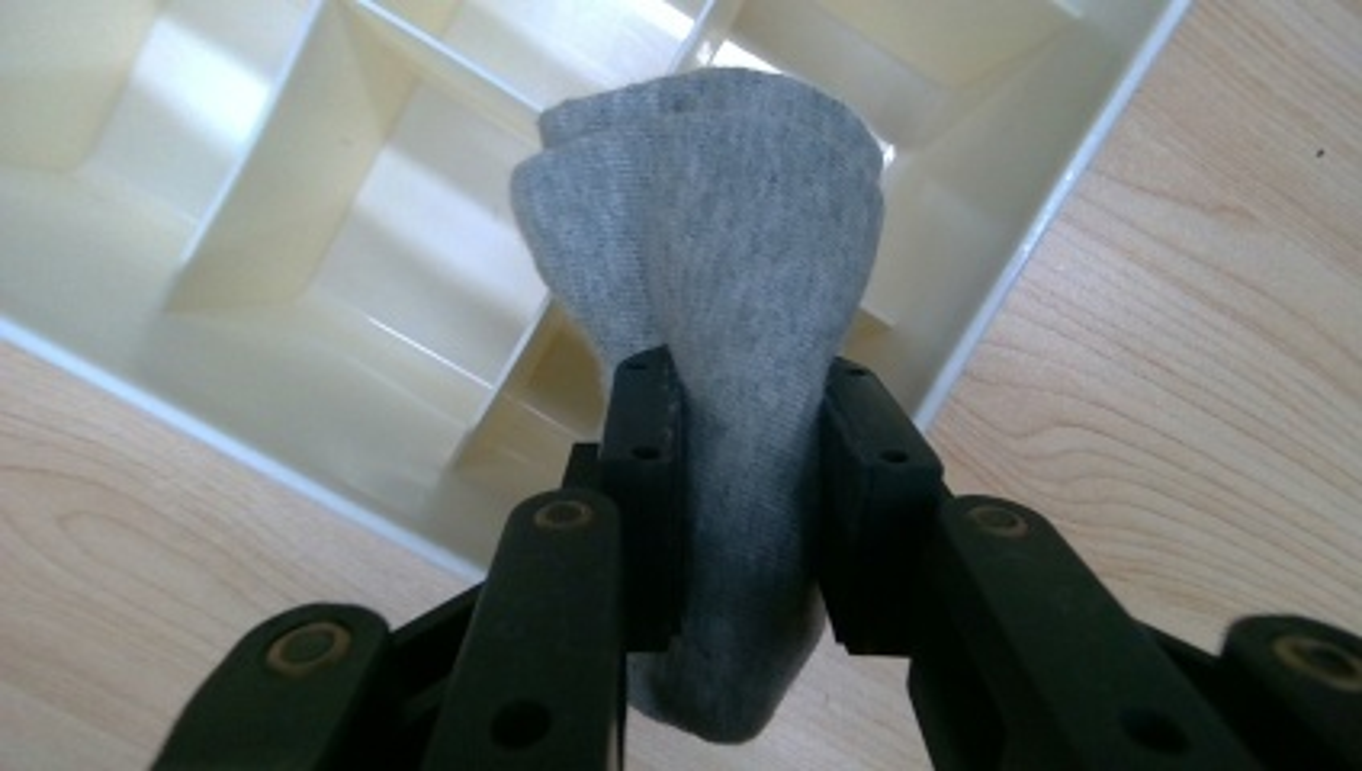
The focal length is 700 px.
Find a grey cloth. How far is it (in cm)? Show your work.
Location: (698, 200)
Edge pixels: (672, 77), (808, 652)
Size in pixels = √((808 − 672)² + (652 − 77)²) = 591 px
Actual size ≈ 7.8 cm
Distance = focal length × actual size ÷ size in pixels = 700 × 7.8 ÷ 591 = 9.2 cm
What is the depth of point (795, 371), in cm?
8.7
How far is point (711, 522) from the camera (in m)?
0.086
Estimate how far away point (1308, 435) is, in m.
0.186
